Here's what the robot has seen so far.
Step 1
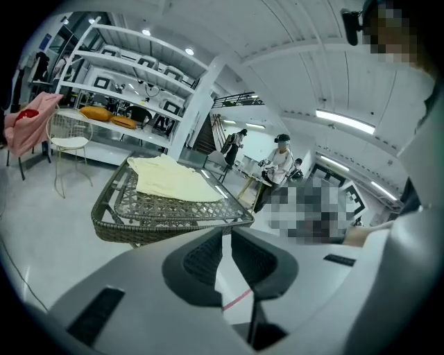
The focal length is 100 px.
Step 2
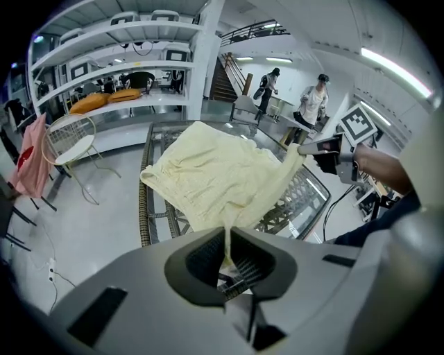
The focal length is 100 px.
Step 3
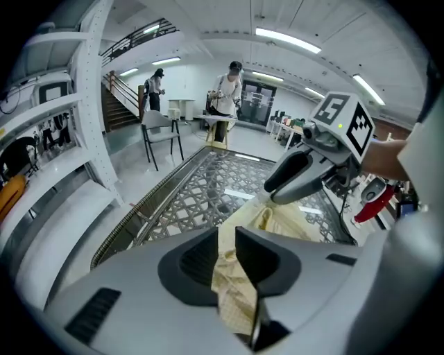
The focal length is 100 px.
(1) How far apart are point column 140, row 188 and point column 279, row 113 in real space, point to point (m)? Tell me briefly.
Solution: Around 5.75 m, point to point.
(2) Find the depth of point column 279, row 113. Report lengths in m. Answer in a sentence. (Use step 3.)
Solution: I'd estimate 4.21 m.
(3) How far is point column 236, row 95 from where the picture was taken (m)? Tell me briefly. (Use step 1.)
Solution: Depth: 4.97 m.
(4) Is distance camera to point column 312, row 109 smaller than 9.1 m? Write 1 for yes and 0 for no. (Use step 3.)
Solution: 1
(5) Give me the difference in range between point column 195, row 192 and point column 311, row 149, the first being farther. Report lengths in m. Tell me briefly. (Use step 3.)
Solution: Approximately 0.15 m.
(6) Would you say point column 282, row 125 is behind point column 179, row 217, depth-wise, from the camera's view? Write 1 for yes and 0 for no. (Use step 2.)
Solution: 1
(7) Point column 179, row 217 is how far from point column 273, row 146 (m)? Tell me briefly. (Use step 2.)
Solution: About 0.53 m apart.
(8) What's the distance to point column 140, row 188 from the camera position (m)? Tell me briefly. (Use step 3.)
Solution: 1.07 m.
